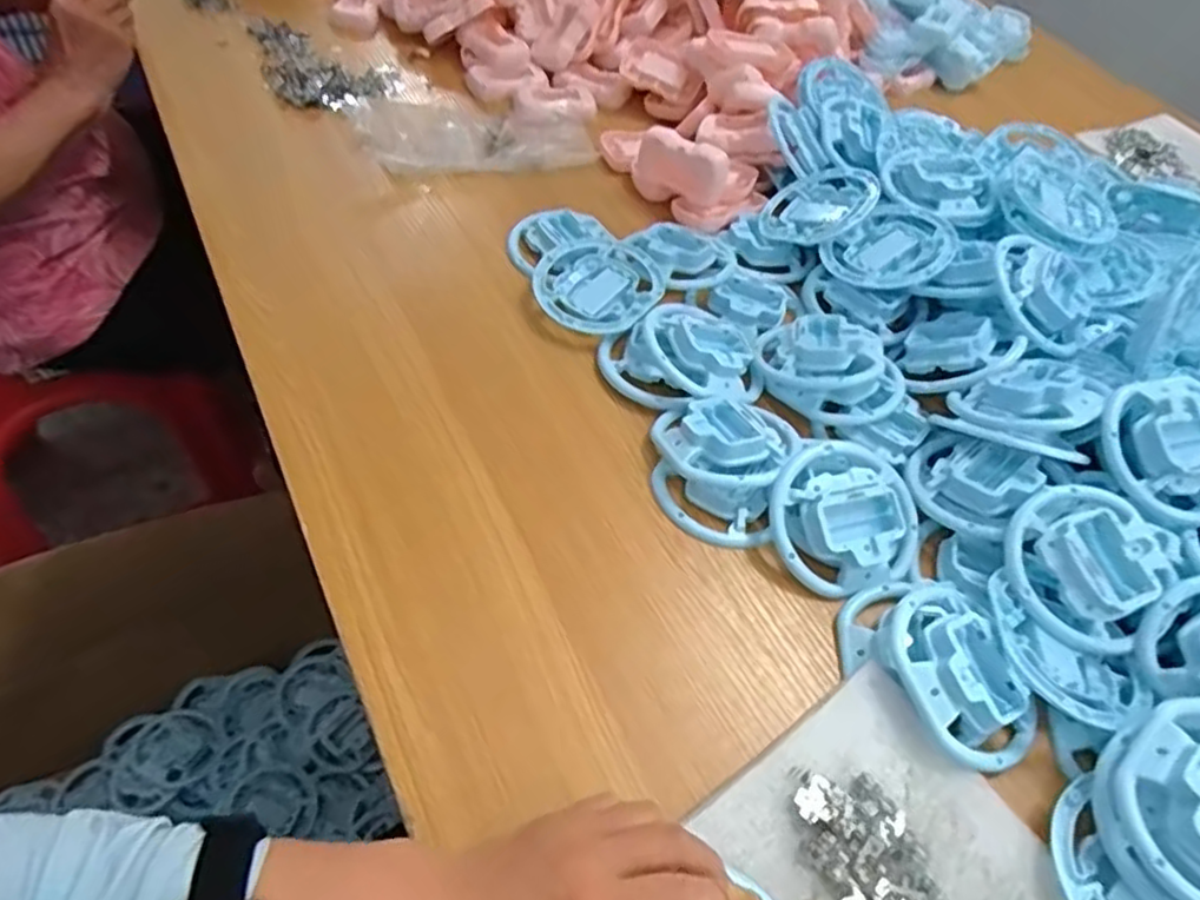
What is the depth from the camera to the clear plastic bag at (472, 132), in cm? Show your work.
Opposite edges: (356, 137), (590, 137)
Actual span parallel to the image plane ≈ 23.6 cm
Apparent span = 590 - 356 = 234 px
Focal length ≈ 770 px
Distance from the camera = focal length * actual span / apparent span = 770 * 23.6 / 234 = 77.7 cm
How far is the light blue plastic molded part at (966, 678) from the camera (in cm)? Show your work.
Opposite edges: (902, 596), (1020, 761)
Actual span parallel to the image plane ≈ 11.7 cm
Apparent span = sqrt((1020 - 902)^2 + (761 - 596)^2) = 203 px
Distance from the camera = focal length * actual span / apparent span = 770 * 11.7 / 203 = 44.4 cm
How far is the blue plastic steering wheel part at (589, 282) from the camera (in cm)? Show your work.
Opposite edges: (531, 288), (665, 289)
Actual span parallel to the image plane ≈ 11.1 cm
Apparent span = sqrt((665 - 531)^2 + (289 - 288)^2) = 134 px
Distance from the camera = focal length * actual span / apparent span = 770 * 11.1 / 134 = 63.8 cm
